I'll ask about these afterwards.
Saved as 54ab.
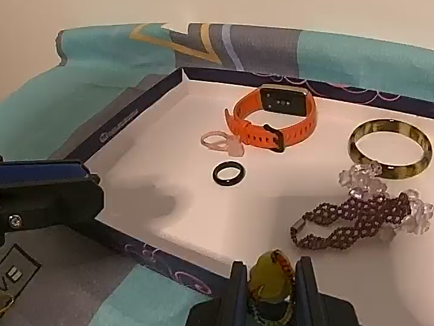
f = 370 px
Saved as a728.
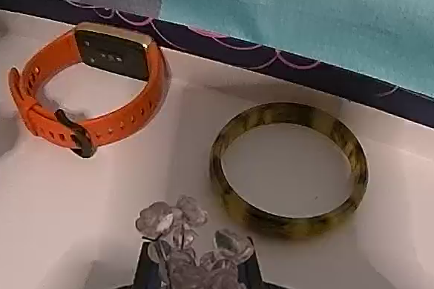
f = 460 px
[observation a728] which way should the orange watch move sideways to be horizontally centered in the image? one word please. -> right
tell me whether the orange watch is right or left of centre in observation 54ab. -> right
